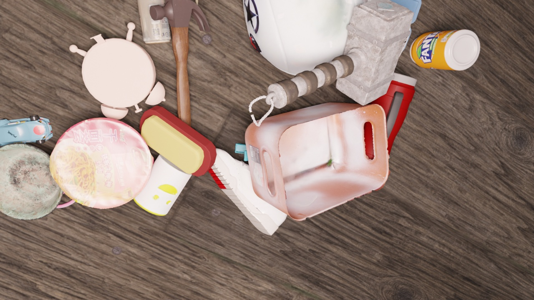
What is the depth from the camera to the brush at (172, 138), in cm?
76.8
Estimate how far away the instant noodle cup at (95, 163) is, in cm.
76.9
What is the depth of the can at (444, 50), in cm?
81.3
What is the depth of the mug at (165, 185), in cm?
80.7
